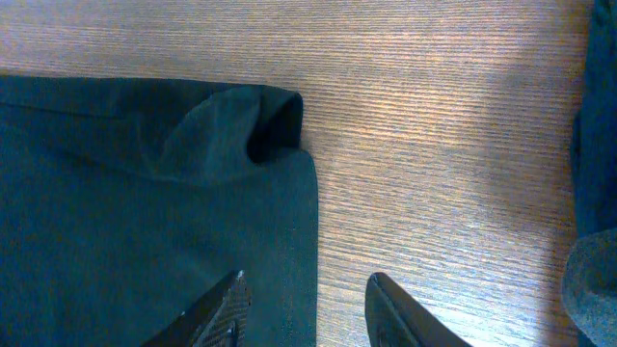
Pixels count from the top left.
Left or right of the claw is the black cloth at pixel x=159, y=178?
left
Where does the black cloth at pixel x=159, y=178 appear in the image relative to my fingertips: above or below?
above
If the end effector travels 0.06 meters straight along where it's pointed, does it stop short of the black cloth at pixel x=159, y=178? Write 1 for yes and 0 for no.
1
